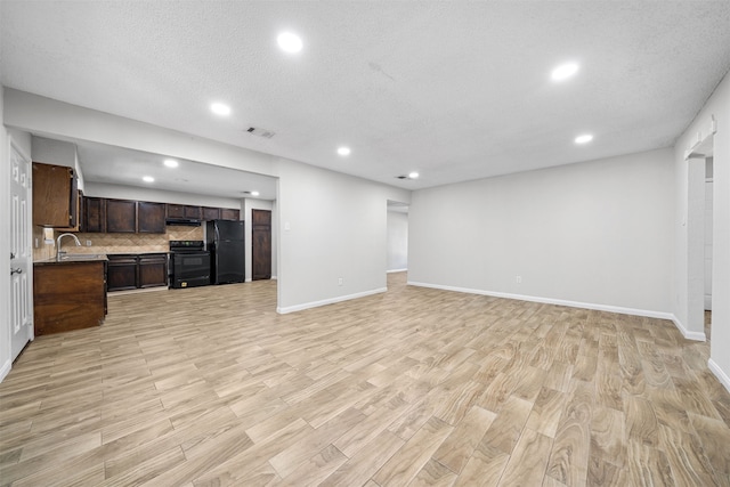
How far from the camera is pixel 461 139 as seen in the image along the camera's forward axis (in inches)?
138

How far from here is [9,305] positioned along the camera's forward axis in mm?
2336

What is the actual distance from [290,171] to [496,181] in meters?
4.09

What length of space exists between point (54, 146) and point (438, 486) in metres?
5.18

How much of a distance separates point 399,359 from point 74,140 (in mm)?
3963

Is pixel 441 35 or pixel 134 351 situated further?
pixel 134 351

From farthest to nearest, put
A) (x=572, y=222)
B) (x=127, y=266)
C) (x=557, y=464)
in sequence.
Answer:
1. (x=127, y=266)
2. (x=572, y=222)
3. (x=557, y=464)

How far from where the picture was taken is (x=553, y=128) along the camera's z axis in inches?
123

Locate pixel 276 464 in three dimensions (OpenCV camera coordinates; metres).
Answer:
(-0.45, 1.12, 1.35)

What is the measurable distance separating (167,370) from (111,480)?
1243 millimetres

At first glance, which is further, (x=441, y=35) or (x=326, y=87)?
(x=326, y=87)

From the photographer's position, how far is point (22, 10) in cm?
154

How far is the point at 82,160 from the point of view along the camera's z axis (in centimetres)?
427

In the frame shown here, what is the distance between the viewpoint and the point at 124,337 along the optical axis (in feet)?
10.4

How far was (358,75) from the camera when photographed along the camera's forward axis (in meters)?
2.12

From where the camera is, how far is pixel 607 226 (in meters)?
4.30

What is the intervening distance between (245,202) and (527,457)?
8.09 m

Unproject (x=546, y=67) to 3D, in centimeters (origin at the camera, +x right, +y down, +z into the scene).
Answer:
(137, -132, 201)

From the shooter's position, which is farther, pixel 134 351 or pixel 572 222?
pixel 572 222

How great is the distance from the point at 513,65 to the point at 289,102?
191cm

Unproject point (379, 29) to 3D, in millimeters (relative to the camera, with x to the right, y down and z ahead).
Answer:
(88, -1328, 1651)

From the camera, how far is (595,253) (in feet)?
14.4

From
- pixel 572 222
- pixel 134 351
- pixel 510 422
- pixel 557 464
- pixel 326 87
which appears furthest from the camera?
pixel 572 222
